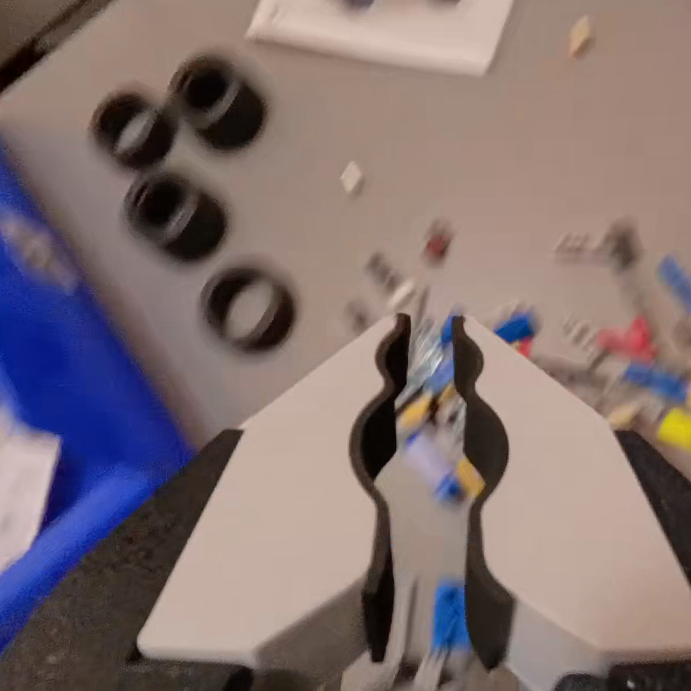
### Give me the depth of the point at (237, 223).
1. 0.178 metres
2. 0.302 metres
2. 0.302 metres

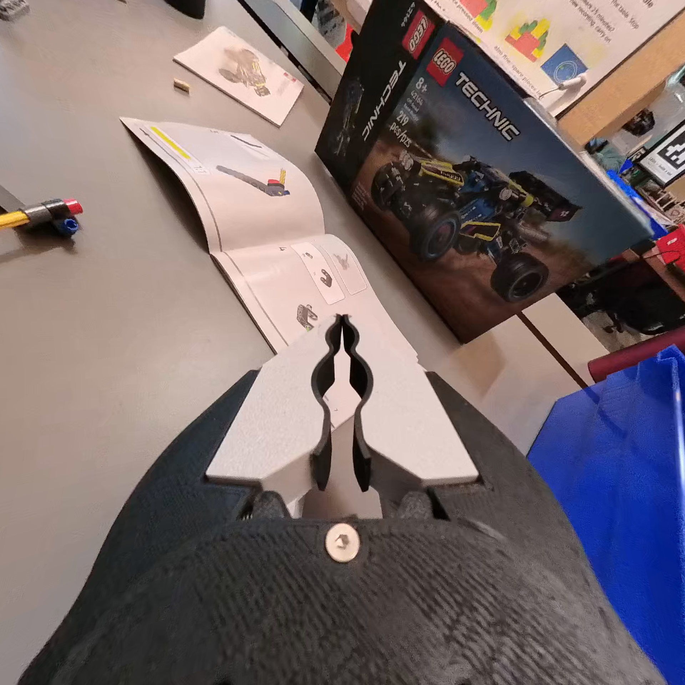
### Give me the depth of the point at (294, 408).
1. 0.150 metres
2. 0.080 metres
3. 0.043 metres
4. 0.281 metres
2. 0.080 metres

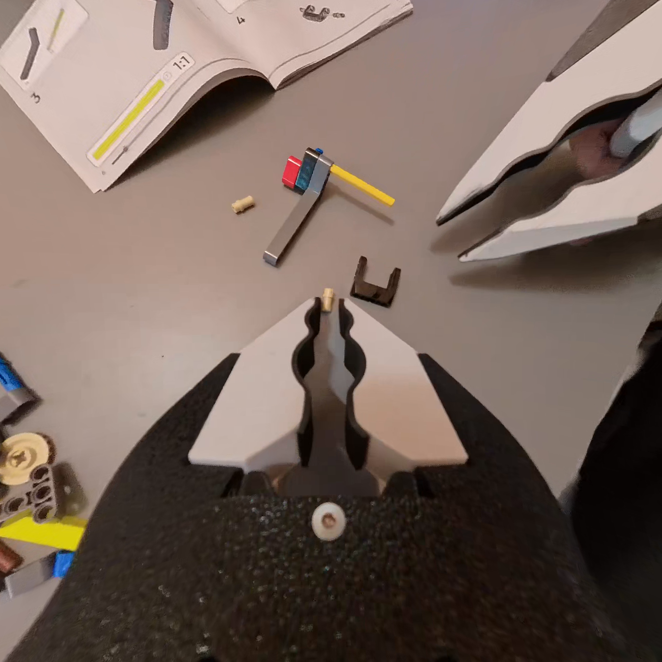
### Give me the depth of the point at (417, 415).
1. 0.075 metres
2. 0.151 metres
1. 0.075 metres

